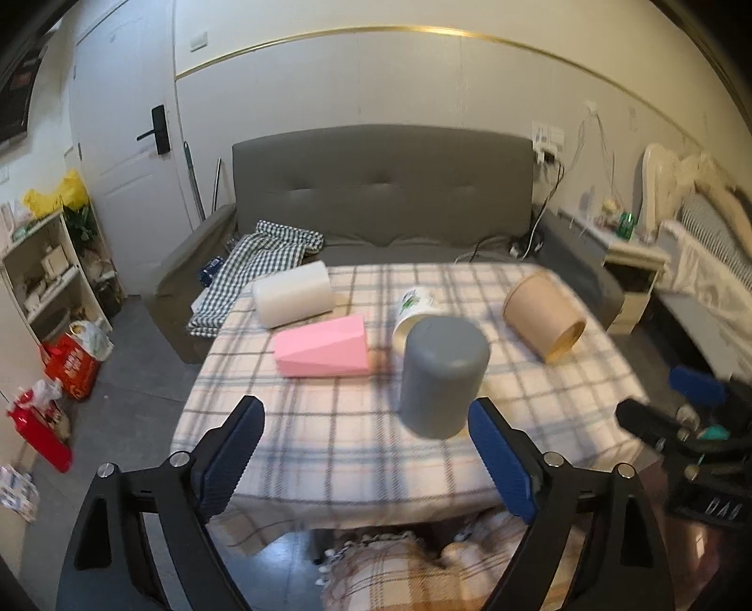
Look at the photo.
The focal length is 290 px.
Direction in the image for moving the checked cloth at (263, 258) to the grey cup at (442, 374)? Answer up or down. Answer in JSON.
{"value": "down"}
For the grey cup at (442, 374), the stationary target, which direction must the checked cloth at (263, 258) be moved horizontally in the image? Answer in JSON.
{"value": "right"}
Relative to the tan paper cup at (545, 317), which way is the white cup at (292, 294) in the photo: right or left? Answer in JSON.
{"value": "left"}
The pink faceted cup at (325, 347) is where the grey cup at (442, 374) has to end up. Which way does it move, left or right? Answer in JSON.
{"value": "left"}
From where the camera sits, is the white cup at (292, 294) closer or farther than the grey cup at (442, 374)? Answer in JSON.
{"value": "farther"}
